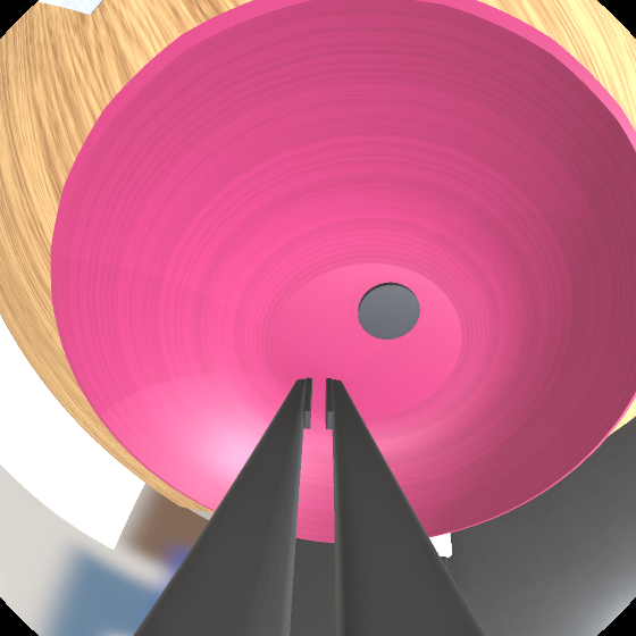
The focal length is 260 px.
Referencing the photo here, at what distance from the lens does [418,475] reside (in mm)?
104

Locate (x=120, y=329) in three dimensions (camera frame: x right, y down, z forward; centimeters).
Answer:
(-5.6, 0.3, 6.0)

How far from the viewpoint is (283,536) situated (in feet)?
0.13

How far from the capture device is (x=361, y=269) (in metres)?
0.08

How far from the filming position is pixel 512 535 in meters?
0.26

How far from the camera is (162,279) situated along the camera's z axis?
2.44 inches

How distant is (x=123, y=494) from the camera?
0.32 metres

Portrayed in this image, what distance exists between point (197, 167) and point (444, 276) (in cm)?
7.2

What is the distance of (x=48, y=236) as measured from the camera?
85 mm

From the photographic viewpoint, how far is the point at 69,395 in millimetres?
171

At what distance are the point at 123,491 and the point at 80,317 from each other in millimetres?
523

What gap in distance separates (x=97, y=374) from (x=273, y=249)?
0.07m

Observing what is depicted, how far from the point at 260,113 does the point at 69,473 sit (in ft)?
1.77

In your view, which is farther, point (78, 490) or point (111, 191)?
point (78, 490)

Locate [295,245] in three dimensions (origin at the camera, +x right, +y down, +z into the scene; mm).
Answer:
(-6, -21, 73)

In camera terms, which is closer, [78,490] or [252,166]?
[252,166]
